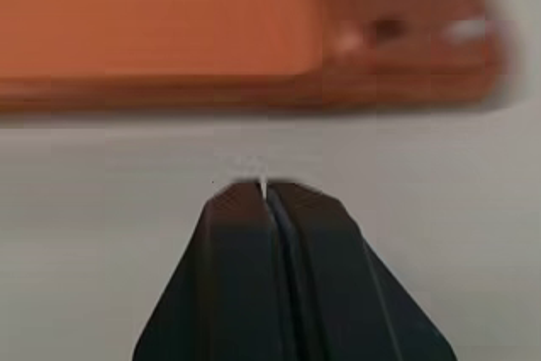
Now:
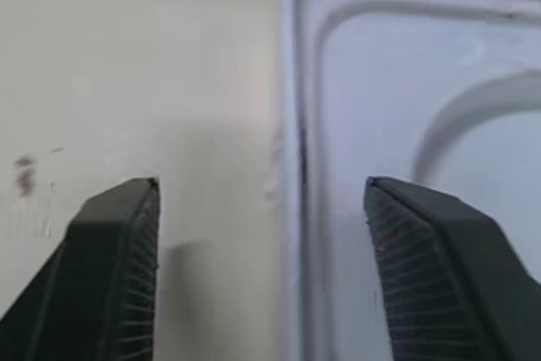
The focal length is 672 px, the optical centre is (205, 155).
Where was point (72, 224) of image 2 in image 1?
on the gripper
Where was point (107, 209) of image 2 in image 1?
on the gripper
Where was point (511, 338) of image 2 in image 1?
on the gripper
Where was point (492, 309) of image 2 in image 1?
on the gripper
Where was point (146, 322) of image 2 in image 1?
on the gripper
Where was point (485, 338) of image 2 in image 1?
on the gripper
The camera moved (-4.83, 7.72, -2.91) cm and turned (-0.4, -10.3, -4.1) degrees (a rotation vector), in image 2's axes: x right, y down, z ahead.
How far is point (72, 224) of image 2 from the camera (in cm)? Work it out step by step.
Same point in image 1: it moves with the camera, so can't triangulate
Estimated depth: about 7.7 cm
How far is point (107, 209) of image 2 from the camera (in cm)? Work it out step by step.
Same point in image 1: it moves with the camera, so can't triangulate
Estimated depth: about 8.1 cm
